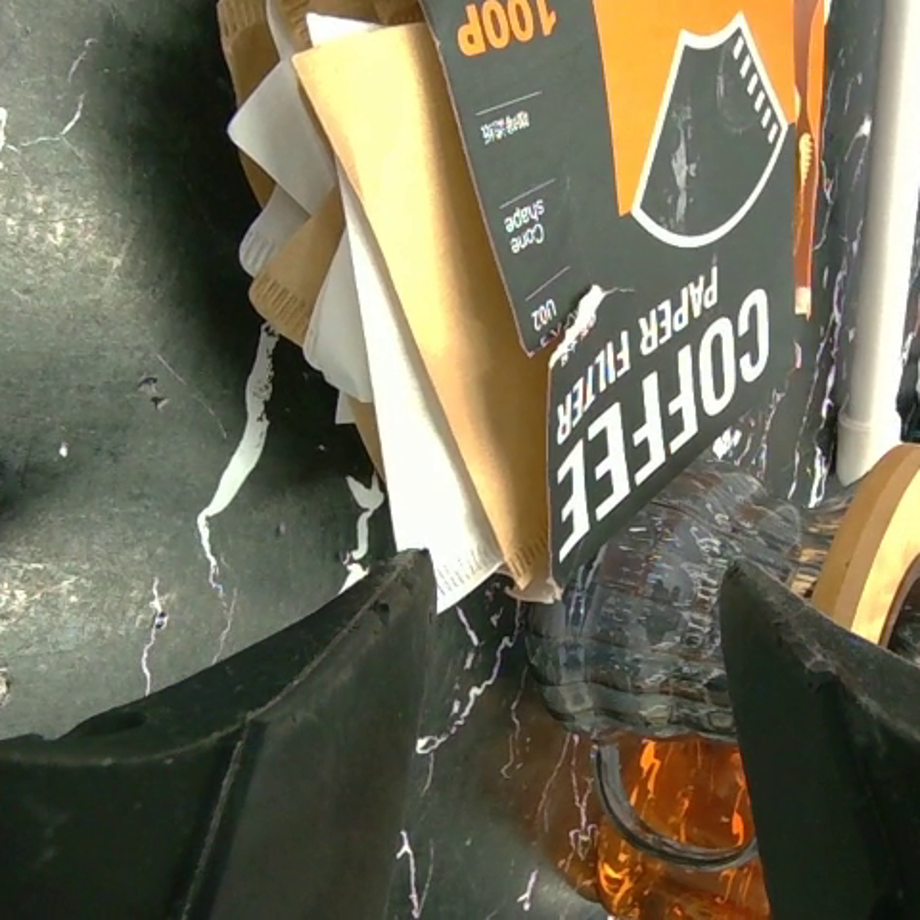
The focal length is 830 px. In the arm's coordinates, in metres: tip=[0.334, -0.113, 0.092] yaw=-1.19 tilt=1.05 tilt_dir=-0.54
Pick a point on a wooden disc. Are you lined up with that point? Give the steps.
Wooden disc: at (892, 554)
Going straight down, the gripper lands at: (424, 518)
Offset right in the image ≈ 0.095 m
Offset up in the image ≈ -0.024 m
Image right, in the arm's axes = (cos(yaw), sin(yaw)) = (cos(-1.19), sin(-1.19)) = (0.372, -0.928)
Image up, in the arm's axes = (-sin(yaw), cos(yaw)) = (0.928, 0.372)
Move = offset right × image right + offset up × image up = 0.095 × (0.372, -0.928) + (-0.024) × (0.928, 0.372) = (0.013, -0.097) m
New position = tip + move = (0.334, -0.113) + (0.013, -0.097) = (0.347, -0.210) m
Distance to move = √(0.013² + (-0.097)²) = 0.098 m
Lined up (within 0.02 m)? 0.098 ≥ 0.02, so no
